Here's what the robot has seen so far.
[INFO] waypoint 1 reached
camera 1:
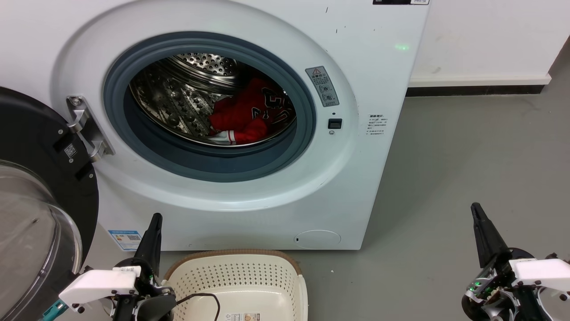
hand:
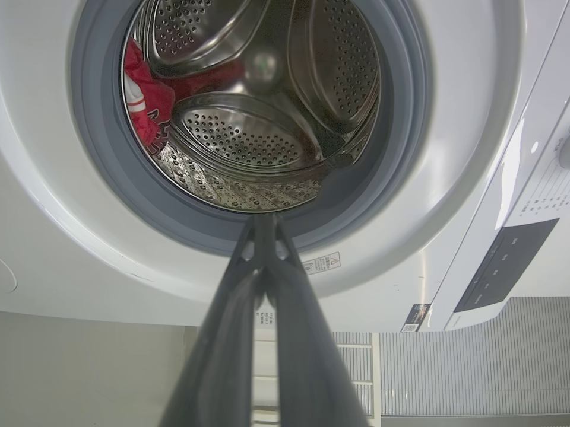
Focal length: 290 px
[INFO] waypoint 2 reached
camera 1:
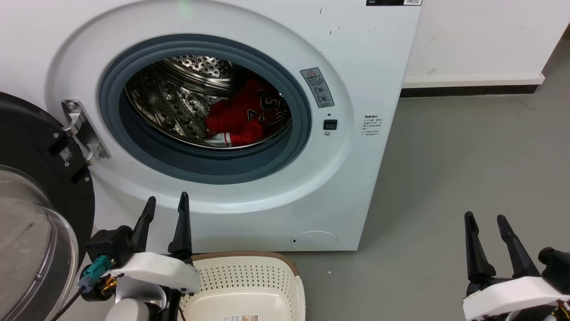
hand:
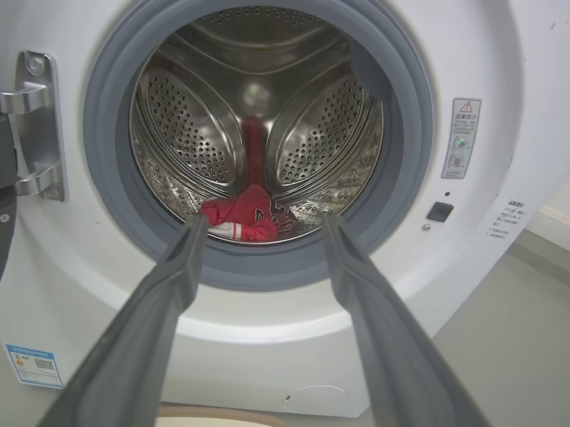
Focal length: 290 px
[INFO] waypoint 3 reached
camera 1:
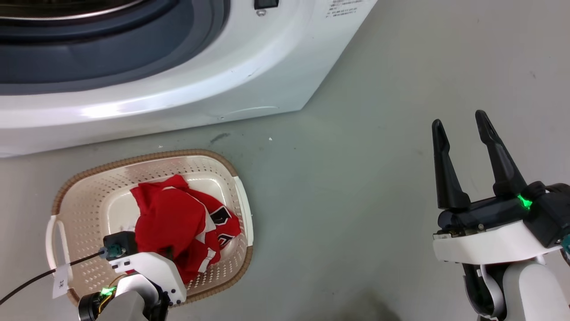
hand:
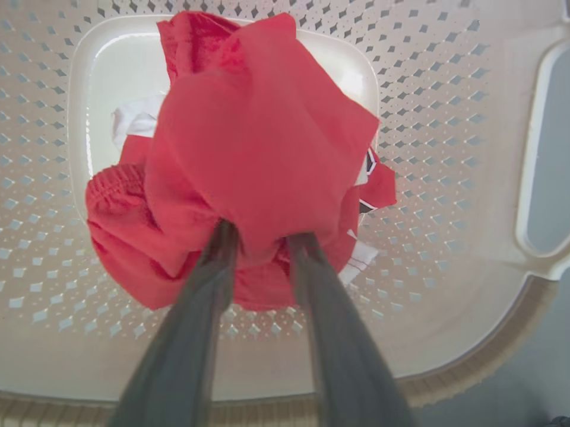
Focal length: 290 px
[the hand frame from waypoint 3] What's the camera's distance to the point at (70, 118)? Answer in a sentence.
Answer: The depth is 20.1 cm.
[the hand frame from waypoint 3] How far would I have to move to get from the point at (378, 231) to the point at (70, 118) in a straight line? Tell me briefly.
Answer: approx 25.9 cm
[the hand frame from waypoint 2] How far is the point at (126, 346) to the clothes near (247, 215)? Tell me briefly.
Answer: 50.5 cm
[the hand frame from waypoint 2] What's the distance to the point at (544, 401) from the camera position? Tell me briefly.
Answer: Around 75.7 cm.
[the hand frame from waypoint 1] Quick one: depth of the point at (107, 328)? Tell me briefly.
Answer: 85.1 cm or so.
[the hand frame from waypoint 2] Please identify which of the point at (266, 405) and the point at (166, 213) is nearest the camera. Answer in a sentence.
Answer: It's the point at (166, 213).
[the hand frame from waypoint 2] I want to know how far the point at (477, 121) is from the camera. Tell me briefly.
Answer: Around 28.5 cm.
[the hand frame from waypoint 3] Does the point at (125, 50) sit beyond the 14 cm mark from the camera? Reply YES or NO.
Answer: YES
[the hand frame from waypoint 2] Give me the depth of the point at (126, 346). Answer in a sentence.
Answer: I'd estimate 6.3 cm.
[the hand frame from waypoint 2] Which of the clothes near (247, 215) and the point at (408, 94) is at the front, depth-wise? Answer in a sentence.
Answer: The closer one is the point at (408, 94).
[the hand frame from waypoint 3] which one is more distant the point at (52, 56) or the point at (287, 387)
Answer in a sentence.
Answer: The point at (52, 56) lies farther out.
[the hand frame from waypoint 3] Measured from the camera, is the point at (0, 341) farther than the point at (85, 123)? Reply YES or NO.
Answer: NO
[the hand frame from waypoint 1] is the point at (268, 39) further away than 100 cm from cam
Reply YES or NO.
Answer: NO
